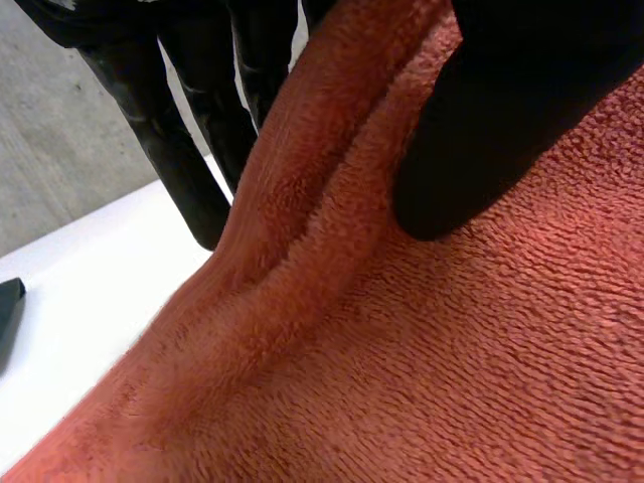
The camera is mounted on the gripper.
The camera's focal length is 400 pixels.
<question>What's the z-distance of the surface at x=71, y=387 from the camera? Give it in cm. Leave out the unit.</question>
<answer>19.1</answer>
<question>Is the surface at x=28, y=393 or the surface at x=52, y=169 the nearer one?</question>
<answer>surface at x=28, y=393</answer>
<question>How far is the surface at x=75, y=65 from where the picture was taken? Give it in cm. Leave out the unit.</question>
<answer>51.8</answer>
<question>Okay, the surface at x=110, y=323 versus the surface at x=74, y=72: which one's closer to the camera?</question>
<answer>surface at x=110, y=323</answer>
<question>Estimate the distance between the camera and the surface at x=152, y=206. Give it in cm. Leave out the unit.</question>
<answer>45.8</answer>
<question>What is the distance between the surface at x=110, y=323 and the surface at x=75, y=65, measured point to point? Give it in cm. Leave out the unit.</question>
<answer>44.8</answer>
